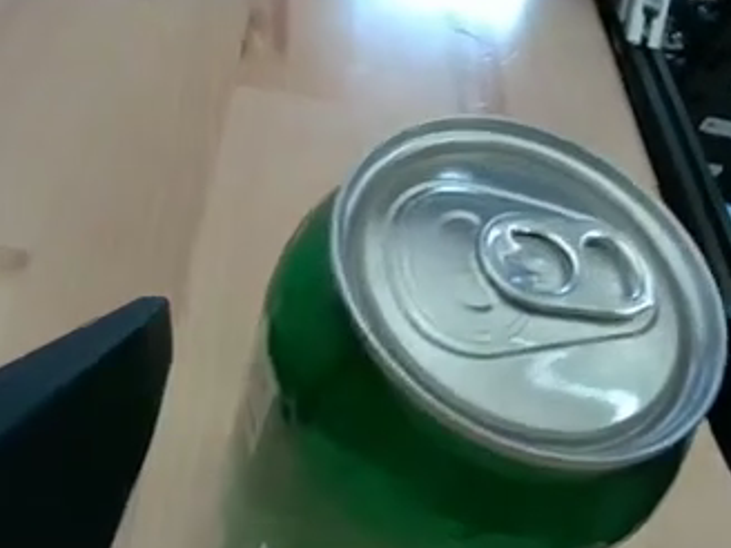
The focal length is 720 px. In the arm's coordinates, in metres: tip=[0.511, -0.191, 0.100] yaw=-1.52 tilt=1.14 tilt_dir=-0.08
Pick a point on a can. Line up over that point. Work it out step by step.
Can: at (489, 368)
Going straight down, the gripper lands at: (421, 327)
Error right in the image ≈ 0.000 m
Error up in the image ≈ -0.020 m
Image right, in the arm's axes = (cos(yaw), sin(yaw)) = (cos(-1.52), sin(-1.52)) = (0.051, -0.999)
Image up, in the arm's axes = (-sin(yaw), cos(yaw)) = (0.999, 0.051)
Move = error right × image right + error up × image up = 0.000 × (0.051, -0.999) + (-0.020) × (0.999, 0.051) = (-0.020, -0.001) m
New position = tip + move = (0.511, -0.191) + (-0.020, -0.001) = (0.491, -0.192) m
Distance to move = √((-0.020)² + (-0.001)²) = 0.02002 m
Lined up to begin with (within 0.02 m)? 0.02002 ≥ 0.02, so no
